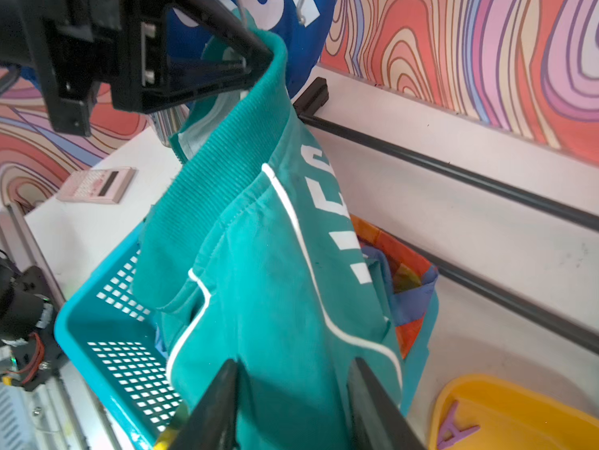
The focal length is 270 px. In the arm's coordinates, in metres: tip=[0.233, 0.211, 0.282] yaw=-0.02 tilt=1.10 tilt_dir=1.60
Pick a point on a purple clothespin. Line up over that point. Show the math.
Purple clothespin: at (449, 441)
Going straight down, the gripper lands at: (293, 375)
Error right in the image ≈ 0.138 m
Error up in the image ≈ -0.021 m
Image right, in the arm's axes = (cos(yaw), sin(yaw)) = (cos(-0.02), sin(-0.02)) = (1.000, -0.020)
Image up, in the arm's axes = (-sin(yaw), cos(yaw)) = (0.020, 1.000)
Move = error right * image right + error up * image up = 0.138 * (1.000, -0.020) + (-0.021) * (0.020, 1.000) = (0.138, -0.024) m
Goal = tip + move = (0.233, 0.211) + (0.138, -0.024) = (0.371, 0.187) m
Length of the move = sqrt(0.138^2 + (-0.024)^2) = 0.140 m
Already lined up (within 0.02 m)? 0.140 >= 0.02, so no
